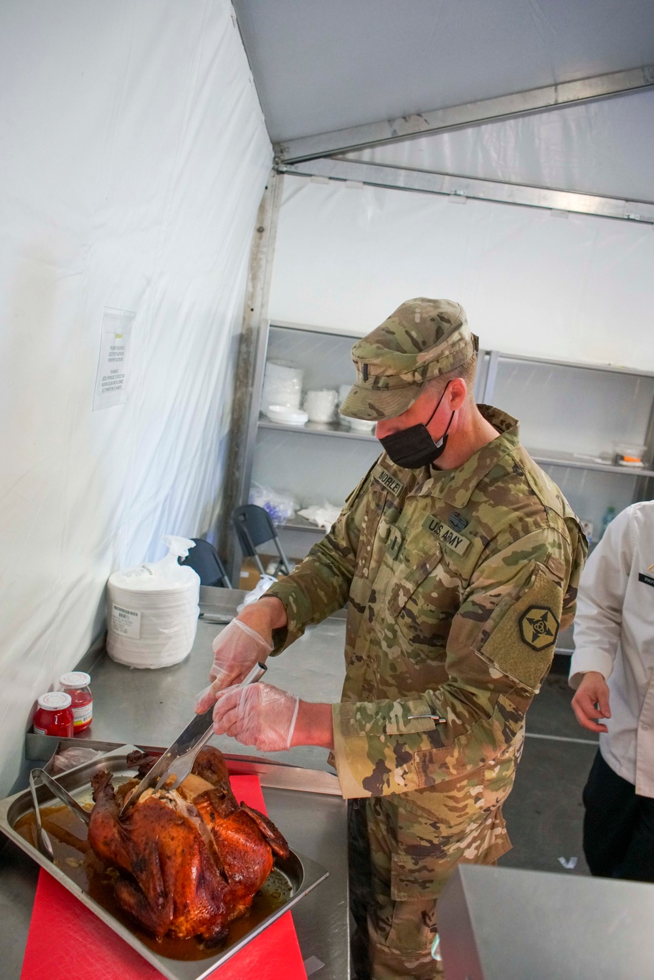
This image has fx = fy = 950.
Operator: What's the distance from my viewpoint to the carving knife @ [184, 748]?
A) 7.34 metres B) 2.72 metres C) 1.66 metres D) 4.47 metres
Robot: C
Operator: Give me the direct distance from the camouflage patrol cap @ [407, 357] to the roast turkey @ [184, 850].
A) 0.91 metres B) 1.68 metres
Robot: A
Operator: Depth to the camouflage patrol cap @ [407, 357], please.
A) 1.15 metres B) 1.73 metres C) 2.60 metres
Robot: B
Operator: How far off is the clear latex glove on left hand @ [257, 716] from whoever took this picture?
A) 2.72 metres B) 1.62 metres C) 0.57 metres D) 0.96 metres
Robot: B
